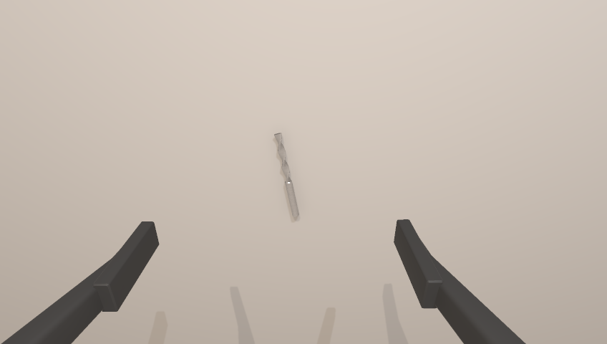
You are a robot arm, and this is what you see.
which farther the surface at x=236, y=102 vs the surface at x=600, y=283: surface at x=600, y=283
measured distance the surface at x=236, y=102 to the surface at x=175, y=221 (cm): 9.2
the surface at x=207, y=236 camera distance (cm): 21.8
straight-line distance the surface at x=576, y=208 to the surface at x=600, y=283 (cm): 7.5
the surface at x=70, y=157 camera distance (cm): 19.3
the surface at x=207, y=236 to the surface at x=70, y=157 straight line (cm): 9.4
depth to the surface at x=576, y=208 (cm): 20.6
